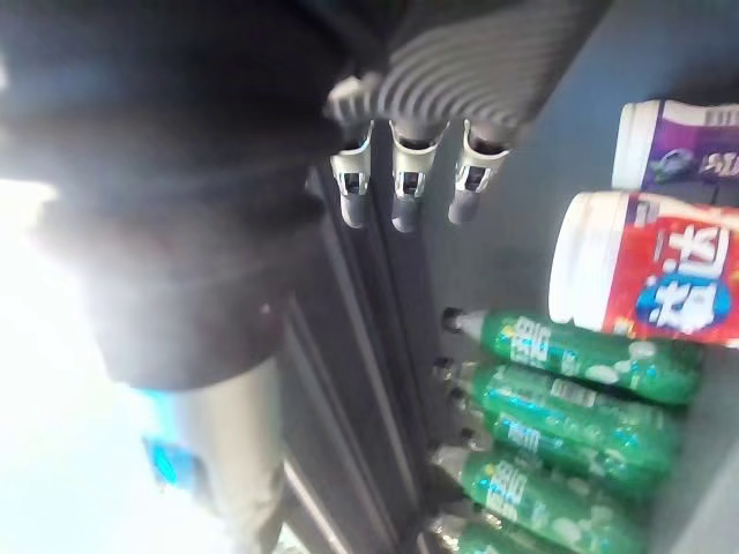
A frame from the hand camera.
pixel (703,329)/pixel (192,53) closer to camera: pixel (192,53)
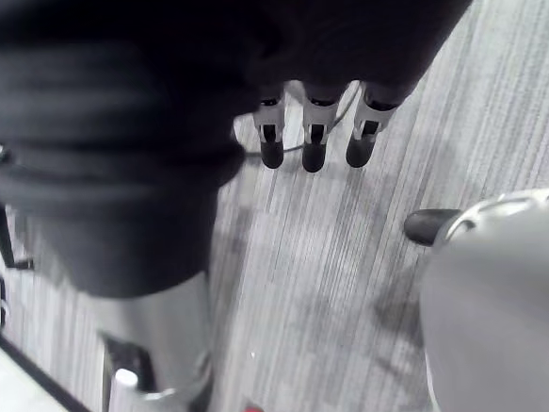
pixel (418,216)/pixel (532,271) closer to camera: pixel (532,271)
